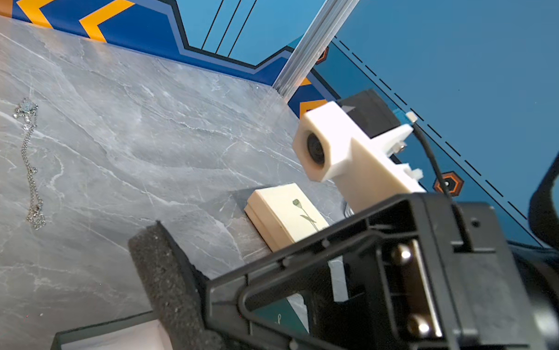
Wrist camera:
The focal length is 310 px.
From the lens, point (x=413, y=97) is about 68.8 centimetres away.
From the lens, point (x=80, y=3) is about 44.5 centimetres away.
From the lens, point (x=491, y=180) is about 60.9 centimetres away.
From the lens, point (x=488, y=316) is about 11.0 centimetres away.
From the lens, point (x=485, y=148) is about 61.7 centimetres away.
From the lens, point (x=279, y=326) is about 10.3 centimetres away.
